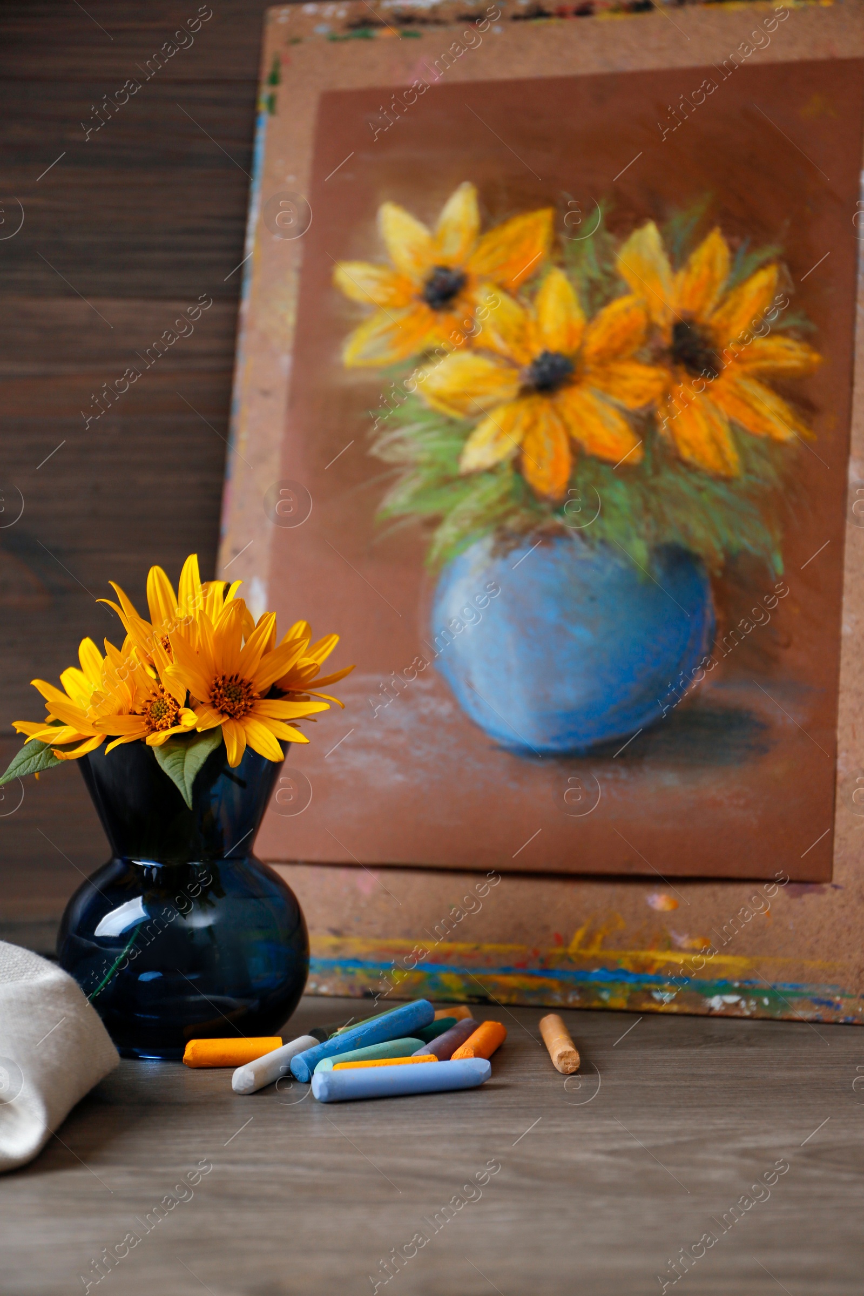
I need the actual distance from the white pastel stick located at column 270, row 1066 to point column 42, row 616, not the on-screen one. -> 29.8 centimeters.
How far is the blue glass vase located at column 184, row 909 from where the picture was taken? -> 50.3 centimeters.
distance camera the blue pastel stick located at column 399, row 1080 -> 46.7 centimeters.
Find the distance between the white pastel stick located at column 270, row 1066 and the camera. -> 48.0 centimeters.
What is the depth value of point column 162, row 649? -> 50.8 centimeters.
How far off is point column 269, row 373 from whoever took this picture? -> 68.1 centimeters.
